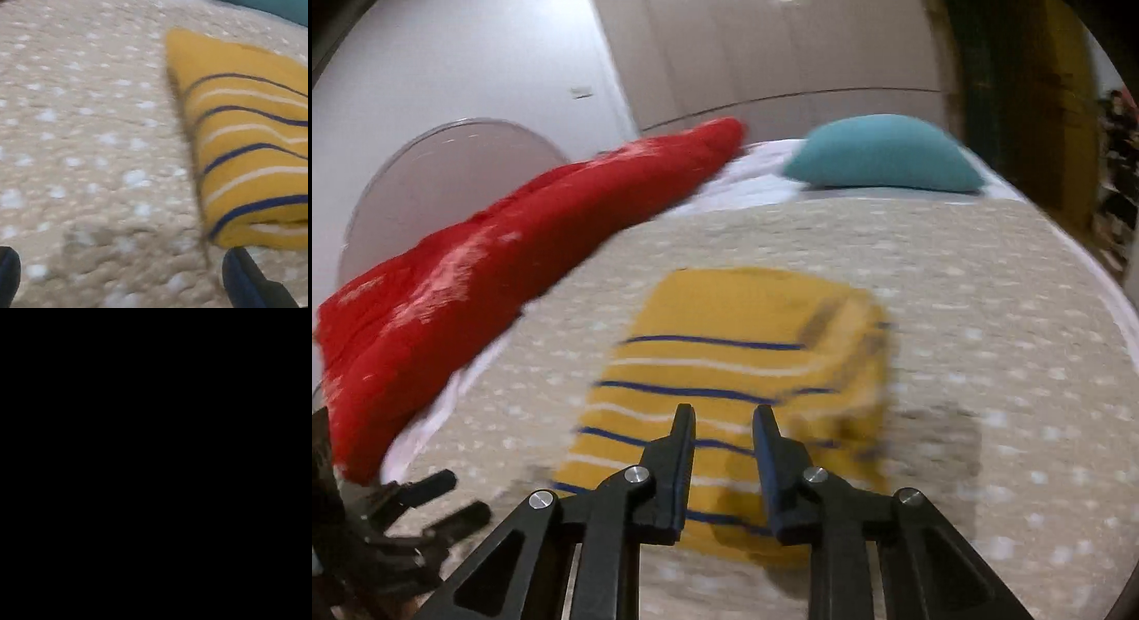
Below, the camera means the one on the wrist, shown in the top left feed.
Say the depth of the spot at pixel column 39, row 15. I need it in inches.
15.8
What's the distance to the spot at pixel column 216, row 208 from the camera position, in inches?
7.4
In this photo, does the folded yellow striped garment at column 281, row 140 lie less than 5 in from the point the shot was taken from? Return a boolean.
false
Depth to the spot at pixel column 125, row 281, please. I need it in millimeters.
171
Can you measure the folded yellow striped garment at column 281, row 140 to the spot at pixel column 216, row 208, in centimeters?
6.9
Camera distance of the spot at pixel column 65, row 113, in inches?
10.5
